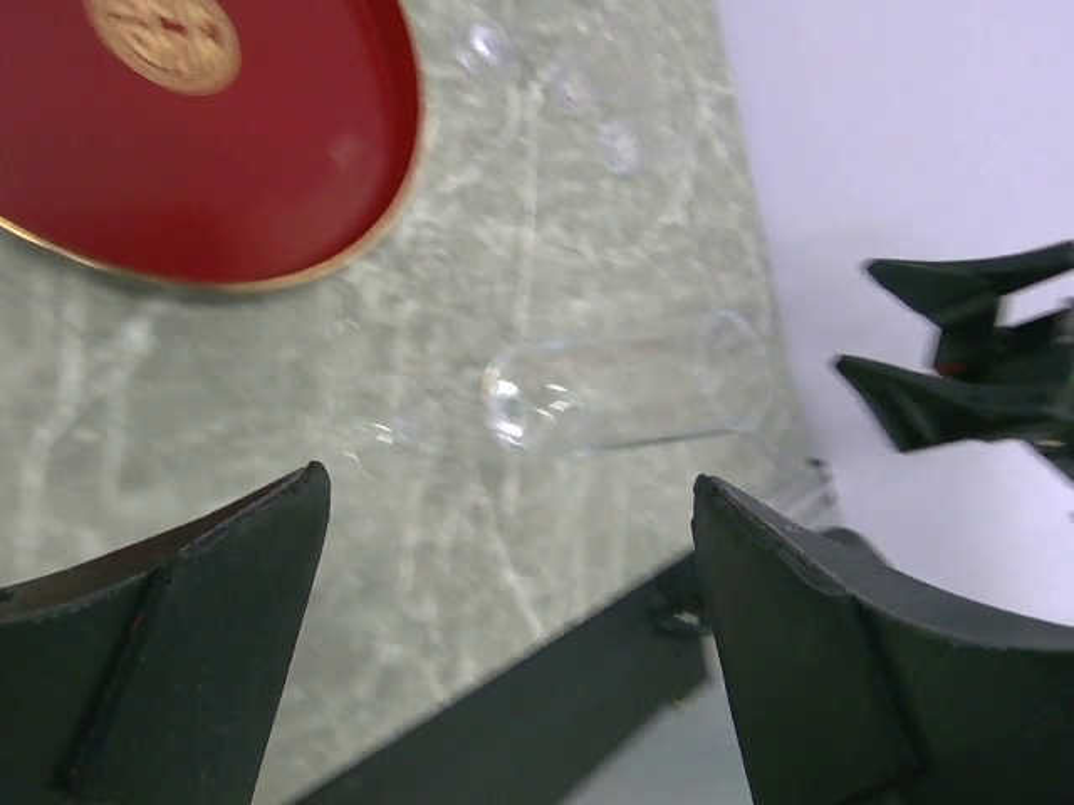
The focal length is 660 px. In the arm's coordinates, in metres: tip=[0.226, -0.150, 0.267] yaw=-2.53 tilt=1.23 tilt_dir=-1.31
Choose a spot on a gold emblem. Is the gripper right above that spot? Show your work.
Gold emblem: at (180, 42)
Where the gripper would land: (176, 514)
Gap right in the image ~ -0.031 m
Gap up in the image ~ 0.253 m
Image right, in the arm's axes = (cos(yaw), sin(yaw)) = (cos(-2.53), sin(-2.53)) = (-0.819, -0.574)
Image up, in the arm's axes = (-sin(yaw), cos(yaw)) = (0.574, -0.819)
Move = gap right * image right + gap up * image up = -0.031 * (-0.819, -0.574) + 0.253 * (0.574, -0.819) = (0.171, -0.189) m
Goal = tip + move = (0.226, -0.150) + (0.171, -0.189) = (0.397, -0.339) m
Distance to move = sqrt(0.171**2 + (-0.189)**2) = 0.255 m
Lined up (within 0.02 m)? 0.255 >= 0.02, so no
